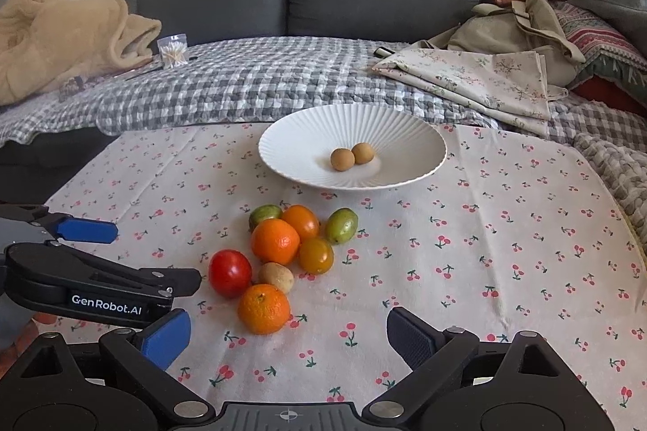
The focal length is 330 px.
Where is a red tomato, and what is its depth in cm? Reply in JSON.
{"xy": [230, 270], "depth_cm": 25.2}
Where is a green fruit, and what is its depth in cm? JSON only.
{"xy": [342, 224], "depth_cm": 29.0}
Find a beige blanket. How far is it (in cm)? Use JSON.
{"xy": [44, 40], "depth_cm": 81.8}
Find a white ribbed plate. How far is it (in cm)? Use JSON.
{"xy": [297, 145], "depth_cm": 40.2}
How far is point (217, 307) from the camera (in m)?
0.258
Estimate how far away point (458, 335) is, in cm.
8.5
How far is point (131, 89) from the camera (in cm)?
59.6
